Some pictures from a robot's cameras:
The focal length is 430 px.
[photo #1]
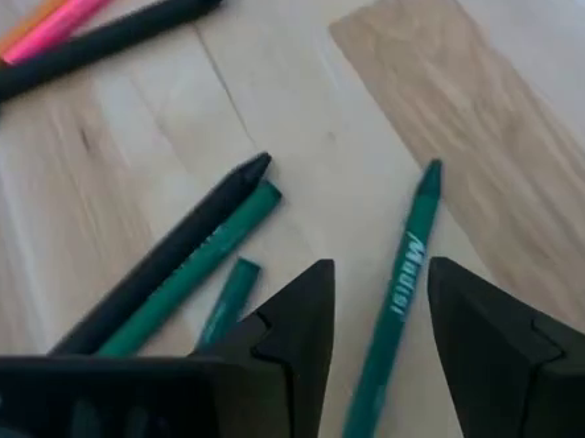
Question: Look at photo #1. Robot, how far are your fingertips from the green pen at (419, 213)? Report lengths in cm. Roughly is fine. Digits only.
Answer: 3

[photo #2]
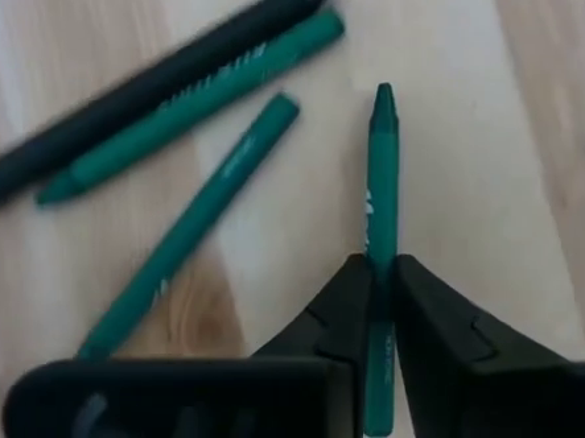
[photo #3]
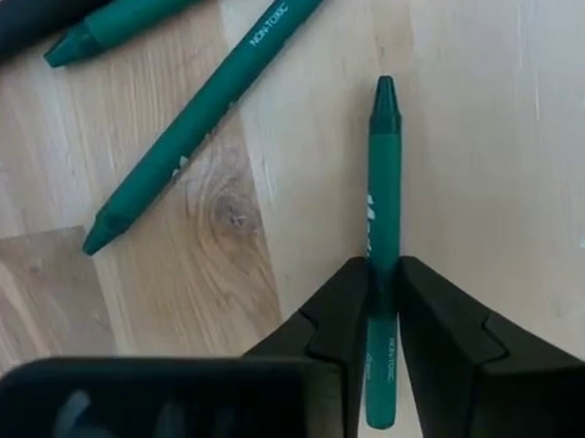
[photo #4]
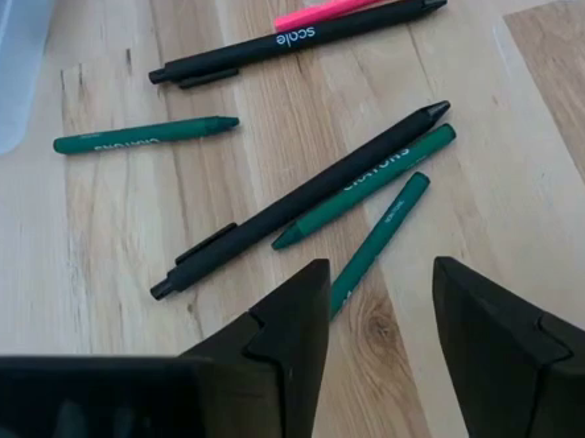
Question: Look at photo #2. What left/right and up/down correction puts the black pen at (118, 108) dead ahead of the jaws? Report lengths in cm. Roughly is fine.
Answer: left 6; up 4

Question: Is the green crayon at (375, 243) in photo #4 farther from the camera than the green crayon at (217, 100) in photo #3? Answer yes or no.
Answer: Yes

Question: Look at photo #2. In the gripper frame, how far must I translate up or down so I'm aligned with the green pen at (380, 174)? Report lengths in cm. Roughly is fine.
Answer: up 3

